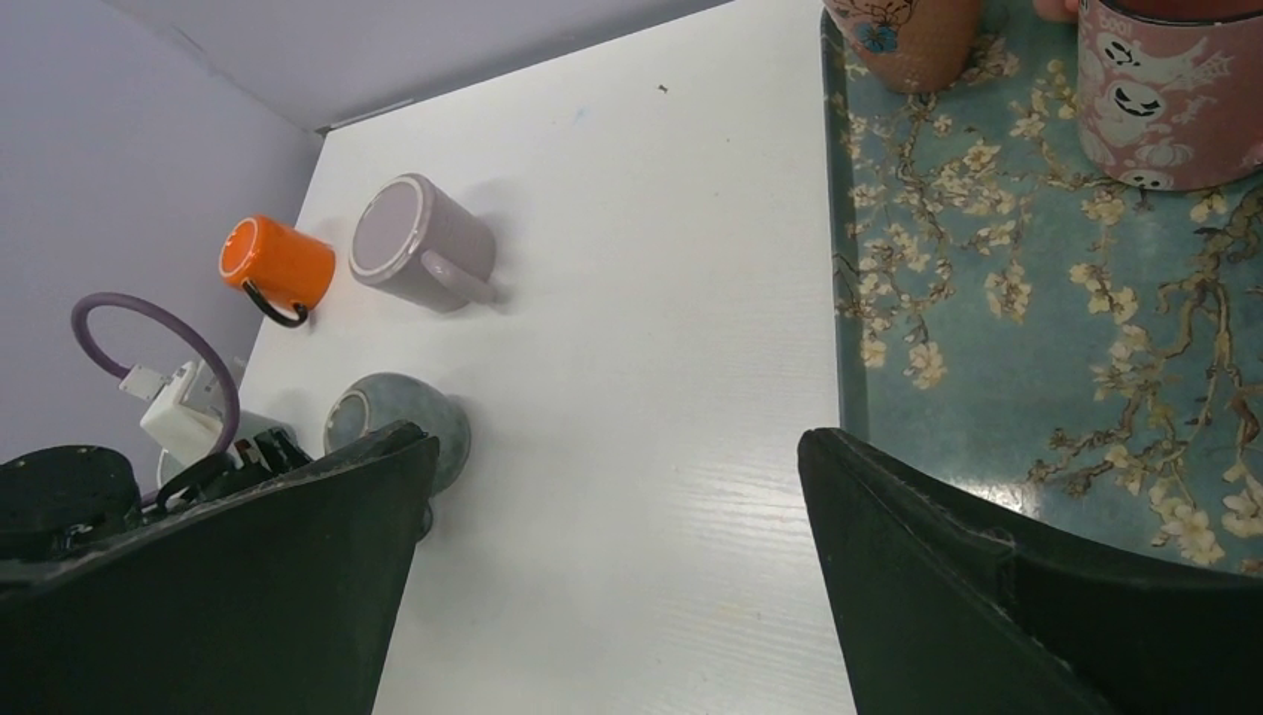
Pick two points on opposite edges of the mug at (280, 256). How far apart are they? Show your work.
Actual size ~ 9.1 cm
Edges: (256, 305), (294, 229)
Apparent size = sqrt((294 - 256)**2 + (305 - 229)**2) = 85 px
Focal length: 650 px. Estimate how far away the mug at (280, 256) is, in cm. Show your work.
Distance from the camera = focal length * actual size / apparent size = 650 * 9.1 / 85 = 69.6 cm
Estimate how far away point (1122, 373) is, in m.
0.294
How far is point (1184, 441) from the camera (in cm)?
27.5
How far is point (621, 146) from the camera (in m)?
0.531
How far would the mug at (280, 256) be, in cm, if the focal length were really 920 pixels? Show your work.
Distance from the camera = focal length * actual size / apparent size = 920 * 9.1 / 85 = 98.5 cm
